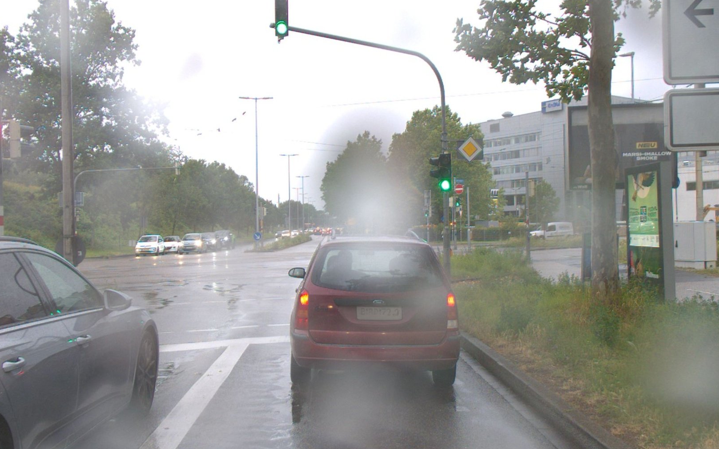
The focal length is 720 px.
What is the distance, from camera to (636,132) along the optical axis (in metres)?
6.40

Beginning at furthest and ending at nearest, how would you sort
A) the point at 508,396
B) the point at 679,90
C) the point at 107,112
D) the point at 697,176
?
the point at 107,112 → the point at 697,176 → the point at 508,396 → the point at 679,90

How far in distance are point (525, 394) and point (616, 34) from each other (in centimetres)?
318

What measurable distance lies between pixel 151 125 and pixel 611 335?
62.3m

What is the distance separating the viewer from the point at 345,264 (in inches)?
254

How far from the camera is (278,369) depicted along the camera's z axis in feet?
21.0

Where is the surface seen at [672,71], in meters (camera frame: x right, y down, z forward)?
(2.71, -1.27, 6.25)

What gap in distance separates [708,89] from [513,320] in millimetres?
3805

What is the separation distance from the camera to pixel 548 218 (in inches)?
261

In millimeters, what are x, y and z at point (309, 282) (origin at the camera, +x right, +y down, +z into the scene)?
(-452, 496, 6444)

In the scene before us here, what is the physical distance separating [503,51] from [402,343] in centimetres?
518

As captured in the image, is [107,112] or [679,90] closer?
[679,90]

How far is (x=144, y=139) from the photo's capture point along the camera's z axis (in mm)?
67029

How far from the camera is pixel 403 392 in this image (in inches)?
255

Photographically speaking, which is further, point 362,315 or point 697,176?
point 697,176

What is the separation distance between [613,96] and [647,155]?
582 millimetres

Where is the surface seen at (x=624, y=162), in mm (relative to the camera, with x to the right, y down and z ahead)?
(2365, -527, 6431)

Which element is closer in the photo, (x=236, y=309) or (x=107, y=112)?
(x=236, y=309)

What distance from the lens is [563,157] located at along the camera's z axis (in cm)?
662

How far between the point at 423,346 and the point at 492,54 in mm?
5105

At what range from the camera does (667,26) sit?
20.5 ft

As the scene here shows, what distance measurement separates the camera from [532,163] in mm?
6615

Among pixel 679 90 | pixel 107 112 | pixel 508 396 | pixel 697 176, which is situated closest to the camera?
pixel 679 90
